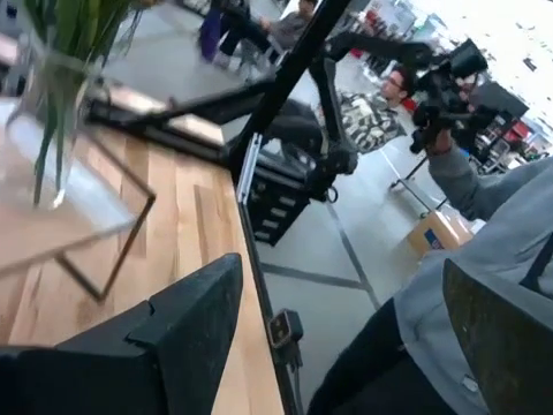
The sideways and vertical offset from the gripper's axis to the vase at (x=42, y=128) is 23.4 cm left and 1.5 cm up.
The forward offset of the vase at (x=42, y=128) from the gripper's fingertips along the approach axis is 21.0 cm.
